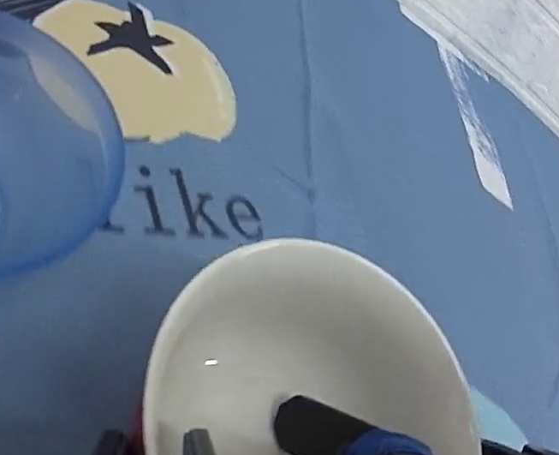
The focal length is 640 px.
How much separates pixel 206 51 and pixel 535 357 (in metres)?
0.27

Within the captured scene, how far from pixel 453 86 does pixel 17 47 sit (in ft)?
1.35

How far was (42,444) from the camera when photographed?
175mm

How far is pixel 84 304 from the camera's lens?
0.21 meters

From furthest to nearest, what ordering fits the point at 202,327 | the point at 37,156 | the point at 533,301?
the point at 533,301 > the point at 37,156 > the point at 202,327

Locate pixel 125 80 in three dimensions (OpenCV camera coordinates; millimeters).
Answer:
(-68, -68, 281)

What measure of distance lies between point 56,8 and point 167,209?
0.384 feet

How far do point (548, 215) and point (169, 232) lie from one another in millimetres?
388

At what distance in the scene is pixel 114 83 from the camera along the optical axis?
0.28 m

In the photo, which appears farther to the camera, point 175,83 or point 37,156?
point 175,83

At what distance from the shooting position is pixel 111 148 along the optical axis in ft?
0.64

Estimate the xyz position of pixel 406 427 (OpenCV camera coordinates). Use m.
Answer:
(0.041, 0.061, 0.192)

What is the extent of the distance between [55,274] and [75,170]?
0.120 feet

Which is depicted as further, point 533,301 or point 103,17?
point 533,301

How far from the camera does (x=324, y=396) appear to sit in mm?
198

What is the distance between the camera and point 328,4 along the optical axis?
1.514 ft

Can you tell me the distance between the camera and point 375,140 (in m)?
0.39

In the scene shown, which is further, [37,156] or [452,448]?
[37,156]

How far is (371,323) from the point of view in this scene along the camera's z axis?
19.7cm

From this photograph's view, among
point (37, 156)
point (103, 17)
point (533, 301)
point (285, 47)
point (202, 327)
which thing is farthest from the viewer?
point (533, 301)

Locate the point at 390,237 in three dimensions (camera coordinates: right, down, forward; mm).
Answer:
(60, 5, 343)

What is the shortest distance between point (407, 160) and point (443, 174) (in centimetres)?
3.7

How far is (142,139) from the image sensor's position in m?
0.27
